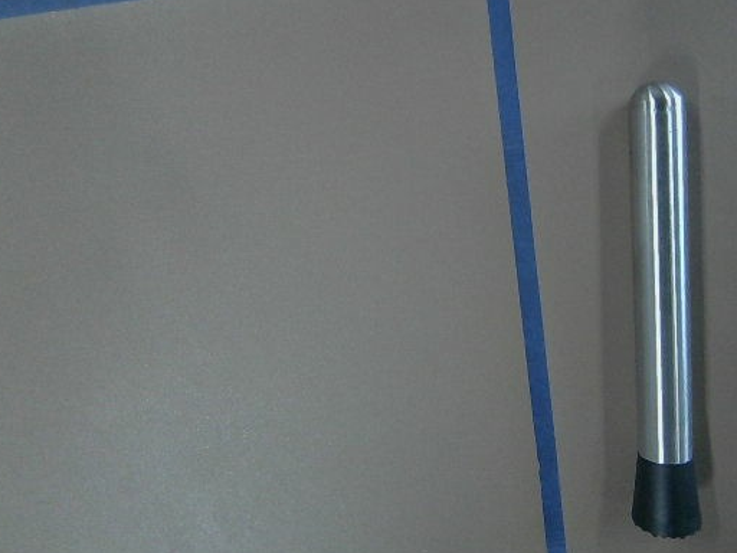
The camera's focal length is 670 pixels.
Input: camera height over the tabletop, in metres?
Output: The camera is at 0.315 m.
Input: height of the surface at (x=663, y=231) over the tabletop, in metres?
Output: Its height is 0.018 m.
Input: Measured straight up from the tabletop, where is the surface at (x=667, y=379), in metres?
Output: It's 0.018 m up.
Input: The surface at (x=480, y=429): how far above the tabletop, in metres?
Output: It's 0.000 m up.
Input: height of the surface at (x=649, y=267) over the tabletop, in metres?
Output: Its height is 0.017 m.
